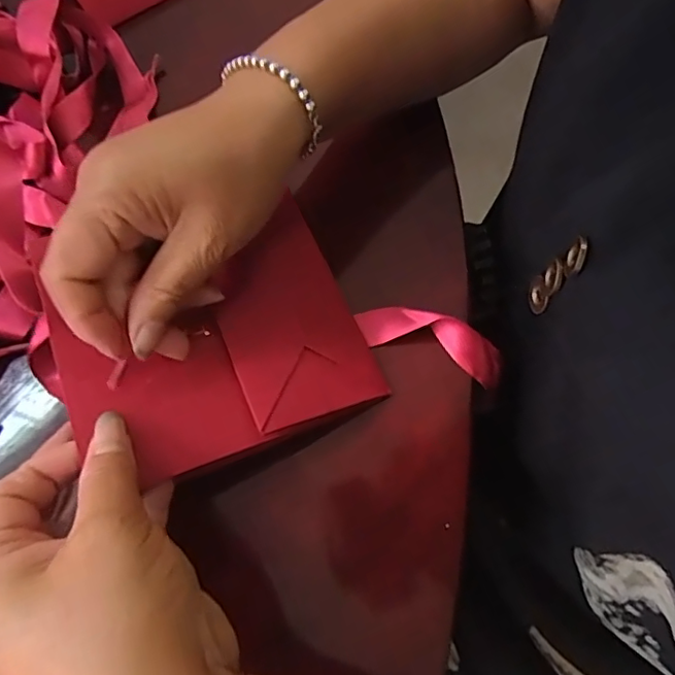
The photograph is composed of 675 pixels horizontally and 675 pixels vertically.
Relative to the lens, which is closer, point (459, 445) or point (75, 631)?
point (75, 631)

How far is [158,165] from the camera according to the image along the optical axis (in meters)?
0.21

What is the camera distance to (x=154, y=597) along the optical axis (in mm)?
186

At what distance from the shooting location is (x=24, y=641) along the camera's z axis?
0.591 ft

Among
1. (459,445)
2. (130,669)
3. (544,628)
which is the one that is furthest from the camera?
(544,628)

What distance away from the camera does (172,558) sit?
0.20 meters

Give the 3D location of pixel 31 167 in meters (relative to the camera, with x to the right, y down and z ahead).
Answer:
(-0.167, -0.095, 0.315)

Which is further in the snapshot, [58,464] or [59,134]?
[59,134]

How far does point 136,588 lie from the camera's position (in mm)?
184

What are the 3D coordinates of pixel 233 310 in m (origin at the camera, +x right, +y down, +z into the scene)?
(-0.050, -0.014, 0.283)

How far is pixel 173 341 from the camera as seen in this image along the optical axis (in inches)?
10.28

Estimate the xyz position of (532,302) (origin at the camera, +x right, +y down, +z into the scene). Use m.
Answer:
(0.078, -0.015, 0.225)

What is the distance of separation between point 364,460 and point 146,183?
167mm

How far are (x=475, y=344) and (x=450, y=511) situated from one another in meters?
0.08

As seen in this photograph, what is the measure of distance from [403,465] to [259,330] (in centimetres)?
9.6

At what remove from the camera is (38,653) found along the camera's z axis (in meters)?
0.18

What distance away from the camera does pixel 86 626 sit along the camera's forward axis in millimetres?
176

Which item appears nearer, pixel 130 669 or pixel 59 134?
pixel 130 669

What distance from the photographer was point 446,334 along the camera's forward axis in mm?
291

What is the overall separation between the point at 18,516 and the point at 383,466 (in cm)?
15.6

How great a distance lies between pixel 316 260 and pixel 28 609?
7.09 inches

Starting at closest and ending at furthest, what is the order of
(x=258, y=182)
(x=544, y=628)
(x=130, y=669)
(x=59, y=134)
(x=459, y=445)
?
(x=130, y=669) < (x=258, y=182) < (x=459, y=445) < (x=59, y=134) < (x=544, y=628)
